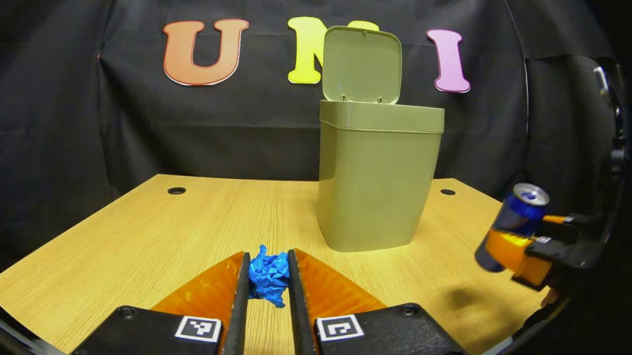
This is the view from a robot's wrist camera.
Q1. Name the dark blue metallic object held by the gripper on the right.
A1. A drink can

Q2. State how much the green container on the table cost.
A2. The photo can't show what the green container cost.

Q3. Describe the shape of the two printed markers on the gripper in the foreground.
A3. Square

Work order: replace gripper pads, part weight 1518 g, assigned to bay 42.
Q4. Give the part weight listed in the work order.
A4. The part weight listed is 1518 g.

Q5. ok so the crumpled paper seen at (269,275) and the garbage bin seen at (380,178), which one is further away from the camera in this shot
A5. garbage bin

